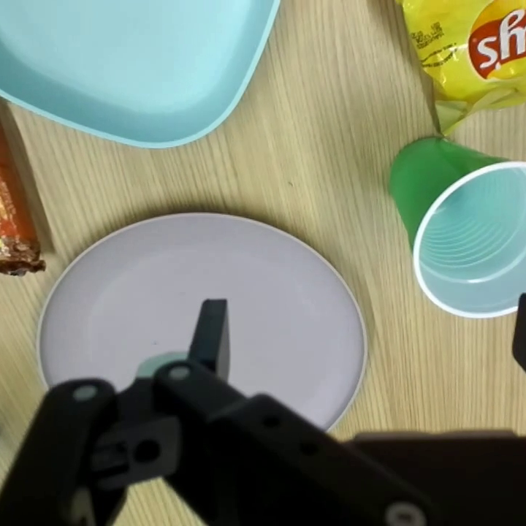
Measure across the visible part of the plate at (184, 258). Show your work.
Real size ≈ 24.8 cm
Edge pixels: (54, 286), (364, 336)
Apparent size = sqrt((364 - 54)^2 + (336 - 286)^2) = 314 px
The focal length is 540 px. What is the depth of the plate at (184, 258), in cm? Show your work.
Depth = focal length * real size / apparent size = 540 * 24.8 / 314 = 42.6 cm
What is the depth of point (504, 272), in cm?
33.6
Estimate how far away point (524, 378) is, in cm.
48.6
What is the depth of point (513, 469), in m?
0.088
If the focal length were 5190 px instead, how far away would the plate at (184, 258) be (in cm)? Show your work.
Depth = focal length * real size / apparent size = 5190 * 24.8 / 314 = 409.9 cm
